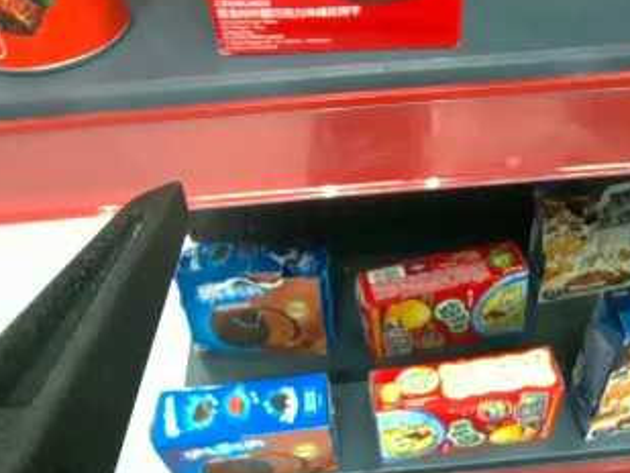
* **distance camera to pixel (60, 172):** 28.1 centimeters
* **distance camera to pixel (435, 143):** 26.2 centimeters
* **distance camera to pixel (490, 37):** 25.9 centimeters
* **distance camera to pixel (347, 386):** 59.1 centimeters
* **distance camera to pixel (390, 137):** 26.1 centimeters
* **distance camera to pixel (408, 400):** 50.3 centimeters
